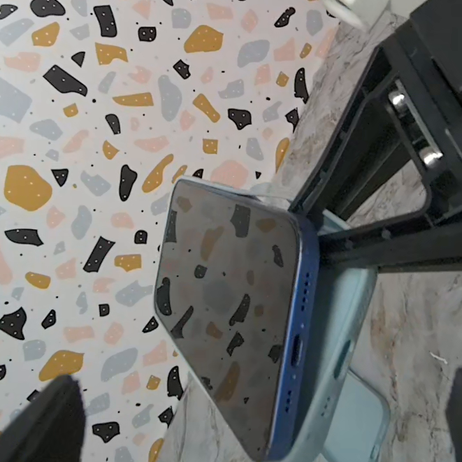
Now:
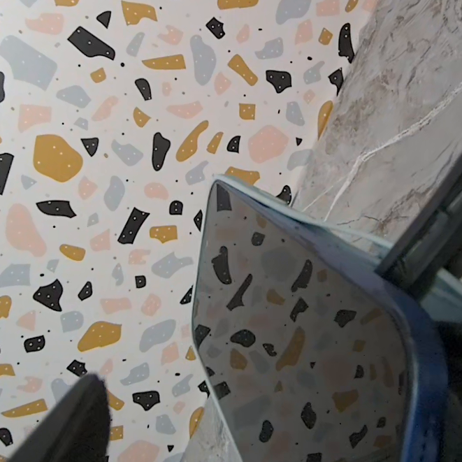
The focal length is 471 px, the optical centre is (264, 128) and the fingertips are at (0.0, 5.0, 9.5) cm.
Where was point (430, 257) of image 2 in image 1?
[315, 198]
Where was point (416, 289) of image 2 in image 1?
[311, 220]
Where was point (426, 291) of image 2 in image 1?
[319, 225]
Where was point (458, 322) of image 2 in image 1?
[329, 233]
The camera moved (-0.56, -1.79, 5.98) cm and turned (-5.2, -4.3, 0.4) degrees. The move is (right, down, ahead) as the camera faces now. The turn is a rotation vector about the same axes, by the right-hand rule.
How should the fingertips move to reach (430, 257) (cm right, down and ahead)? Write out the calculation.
Match in image 1: (315, 198)
Lens distortion: small
Without the rotation = (315, 198) rotated by (5.2, 4.3, -0.4) degrees = (351, 155)
Parallax in y = 155 - 257 = -102 px
Pixels from centre = 155 - 128 = 27 px
Depth = (focal length × move down - pixels from centre × move ahead) / parallax = (471 × (-1.79) - 27 × 5.98) / (-102) = (-843.09 - 161.46) / (-102) = -1004.55 / (-102) = 9.8 cm
Right of the camera ≈ 3.4 cm
Down from the camera ≈ 2.5 cm
Offset = (right, down, depth) - fingertips = (3.4, 2.5, 9.8) - (0.0, 5.0, 9.5) = (3.4, -2.5, 0.3) cm
Between the fingers? no
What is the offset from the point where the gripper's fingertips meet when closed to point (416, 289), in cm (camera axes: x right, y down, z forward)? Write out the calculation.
Match in image 1: (311, 220)
Lens distortion: small
Without the rotation = (311, 220) rotated by (5.2, 4.3, -0.4) degrees = (347, 177)
Parallax in y = 177 - 289 = -112 px
Pixels from centre = 177 - 128 = 49 px
Depth = (focal length × move down - pixels from centre × move ahead) / parallax = (471 × (-1.79) - 49 × 5.98) / (-112) = (-843.09 - 293.02) / (-112) = -1136.11 / (-112) = 10.1 cm
Right of the camera ≈ 3.3 cm
Down from the camera ≈ 3.3 cm
Offset = (right, down, depth) - fingertips = (3.3, 3.3, 10.1) - (0.0, 5.0, 9.5) = (3.3, -1.7, 0.6) cm
Between the fingers? maybe
